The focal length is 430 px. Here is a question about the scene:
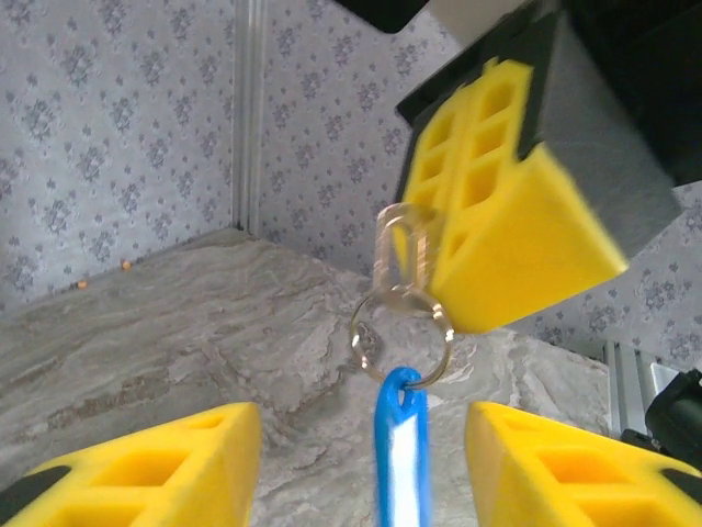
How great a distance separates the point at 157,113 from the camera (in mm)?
685

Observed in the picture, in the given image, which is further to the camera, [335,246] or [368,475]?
[335,246]

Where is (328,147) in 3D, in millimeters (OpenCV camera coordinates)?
(-52, -218, 806)

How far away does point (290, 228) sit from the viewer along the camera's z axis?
2.995ft

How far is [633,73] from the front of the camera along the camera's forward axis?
0.109 meters

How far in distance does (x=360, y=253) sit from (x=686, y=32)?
2.480 ft

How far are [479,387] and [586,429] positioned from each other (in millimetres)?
128

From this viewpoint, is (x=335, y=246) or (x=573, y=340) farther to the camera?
(x=335, y=246)

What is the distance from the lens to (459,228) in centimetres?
9.5

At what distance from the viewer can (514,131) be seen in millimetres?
92

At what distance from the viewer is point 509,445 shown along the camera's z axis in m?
0.070

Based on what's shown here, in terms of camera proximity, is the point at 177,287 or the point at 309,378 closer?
the point at 309,378

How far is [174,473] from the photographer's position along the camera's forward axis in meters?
0.062

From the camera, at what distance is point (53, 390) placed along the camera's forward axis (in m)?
0.446

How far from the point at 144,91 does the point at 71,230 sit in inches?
9.20

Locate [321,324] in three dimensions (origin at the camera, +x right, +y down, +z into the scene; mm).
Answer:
(-50, 87, 621)

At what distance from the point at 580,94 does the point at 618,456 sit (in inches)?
2.83
